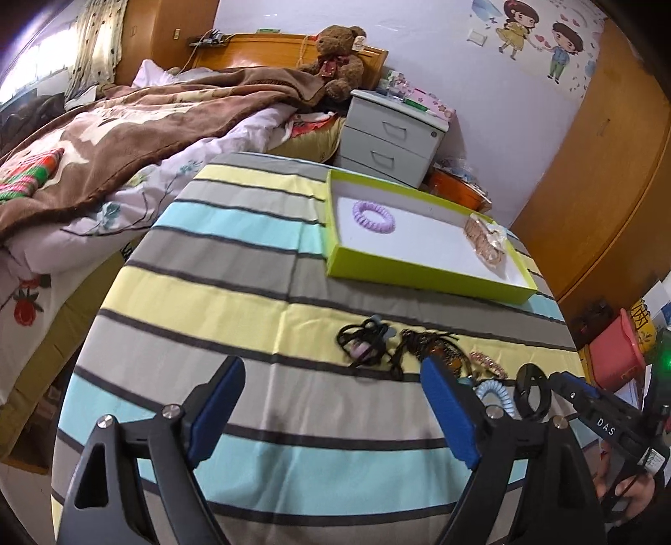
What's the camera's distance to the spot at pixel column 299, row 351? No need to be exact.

17 centimeters

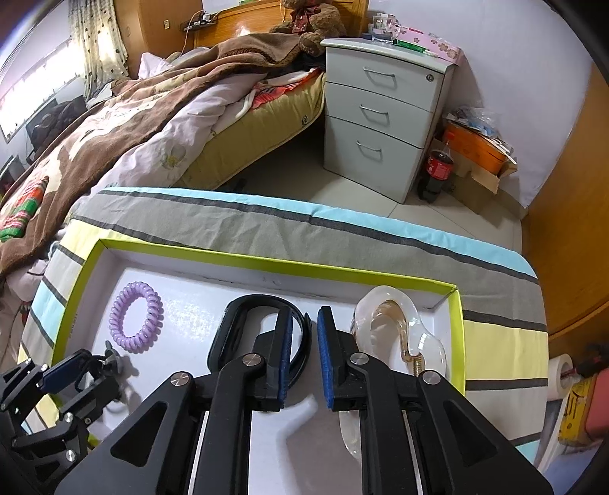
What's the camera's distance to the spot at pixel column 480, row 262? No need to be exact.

16 centimeters

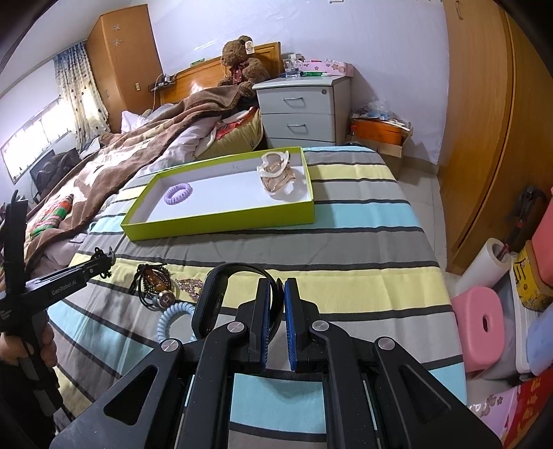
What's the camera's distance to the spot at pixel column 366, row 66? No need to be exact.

89 centimeters

